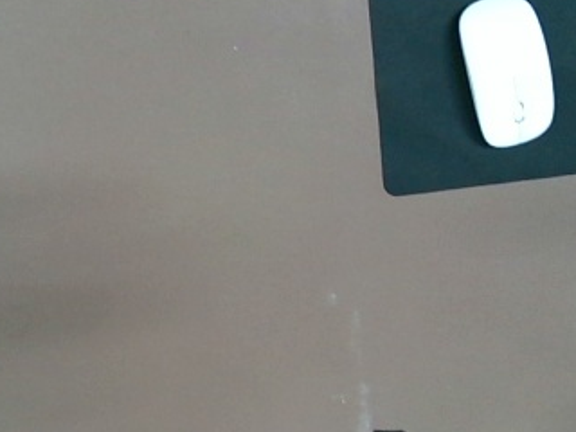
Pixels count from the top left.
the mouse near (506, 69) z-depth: 0.52 meters
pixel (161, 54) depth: 0.51 meters
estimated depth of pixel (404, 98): 0.54 meters
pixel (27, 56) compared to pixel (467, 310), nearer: pixel (27, 56)
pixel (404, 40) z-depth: 0.53 meters
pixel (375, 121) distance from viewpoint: 0.55 meters
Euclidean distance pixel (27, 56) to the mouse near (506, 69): 0.35 meters
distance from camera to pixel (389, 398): 0.61 meters
